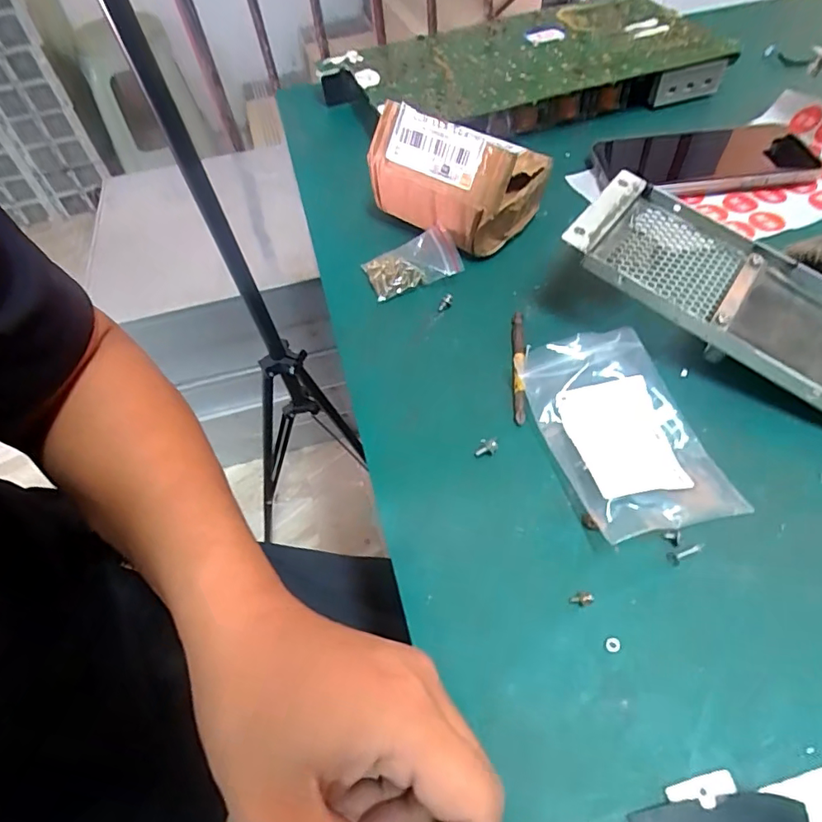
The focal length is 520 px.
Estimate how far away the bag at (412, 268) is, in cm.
38.0
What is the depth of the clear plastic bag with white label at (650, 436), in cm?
27.9
